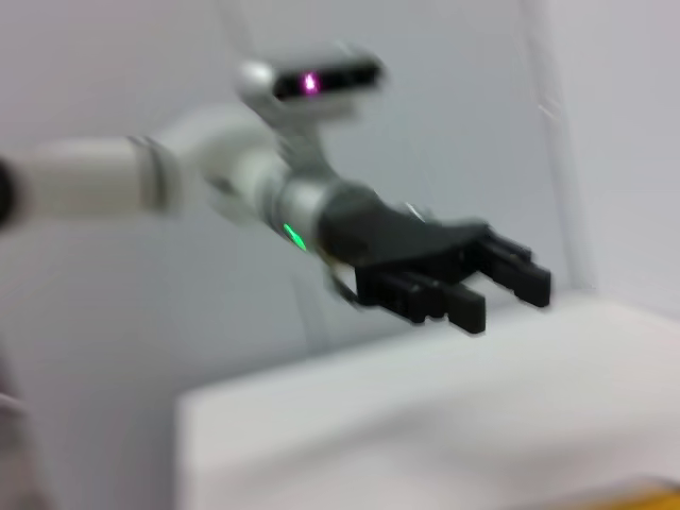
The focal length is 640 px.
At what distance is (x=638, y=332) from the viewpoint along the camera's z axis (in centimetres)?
75.7

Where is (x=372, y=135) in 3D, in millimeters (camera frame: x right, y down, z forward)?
(33, -157, 828)

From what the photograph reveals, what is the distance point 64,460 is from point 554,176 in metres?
0.75

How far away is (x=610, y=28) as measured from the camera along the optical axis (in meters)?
0.74

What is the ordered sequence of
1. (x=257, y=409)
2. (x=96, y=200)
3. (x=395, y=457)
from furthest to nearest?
(x=257, y=409), (x=395, y=457), (x=96, y=200)

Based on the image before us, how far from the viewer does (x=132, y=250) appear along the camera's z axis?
2.624ft

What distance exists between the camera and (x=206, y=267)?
0.82 metres

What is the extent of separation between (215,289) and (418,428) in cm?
33.9

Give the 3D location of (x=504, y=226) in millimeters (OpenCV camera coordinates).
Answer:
(216, -41, 884)

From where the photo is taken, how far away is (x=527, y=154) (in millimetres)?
873

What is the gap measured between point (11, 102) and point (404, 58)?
1.531 feet

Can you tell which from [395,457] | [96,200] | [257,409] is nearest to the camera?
[96,200]

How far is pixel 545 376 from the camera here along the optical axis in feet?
2.24

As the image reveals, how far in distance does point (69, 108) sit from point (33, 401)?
363 mm

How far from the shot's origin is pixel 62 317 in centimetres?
79.8

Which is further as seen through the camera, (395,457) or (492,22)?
(492,22)

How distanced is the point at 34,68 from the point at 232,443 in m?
0.47

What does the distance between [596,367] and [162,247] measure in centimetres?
52.5

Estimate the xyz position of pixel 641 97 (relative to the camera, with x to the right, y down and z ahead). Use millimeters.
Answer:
(332, -180, 733)

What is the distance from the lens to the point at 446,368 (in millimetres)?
746

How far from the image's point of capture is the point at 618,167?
0.80 metres

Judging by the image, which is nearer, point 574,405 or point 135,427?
point 574,405
